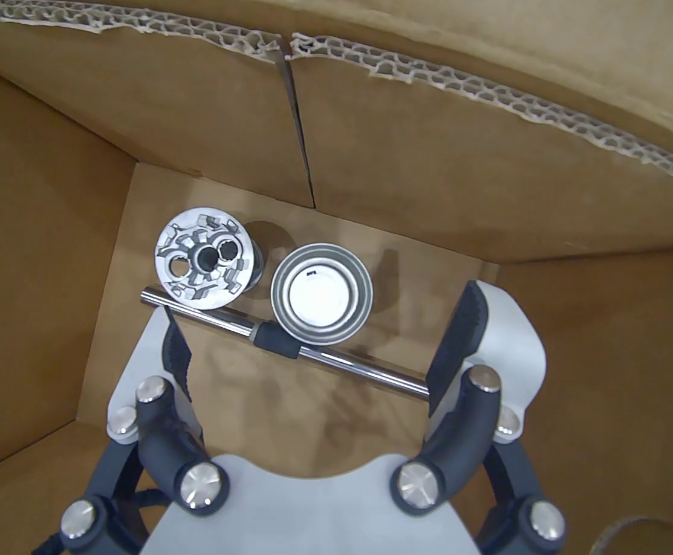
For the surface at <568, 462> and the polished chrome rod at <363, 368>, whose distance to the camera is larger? The polished chrome rod at <363, 368>
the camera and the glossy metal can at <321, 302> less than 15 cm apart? Yes
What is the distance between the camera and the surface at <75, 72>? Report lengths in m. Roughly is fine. About 0.10 m
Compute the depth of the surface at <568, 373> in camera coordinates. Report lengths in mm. About 147 mm
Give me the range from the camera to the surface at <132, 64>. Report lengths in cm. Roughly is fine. About 9 cm
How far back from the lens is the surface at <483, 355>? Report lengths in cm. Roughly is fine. About 8 cm
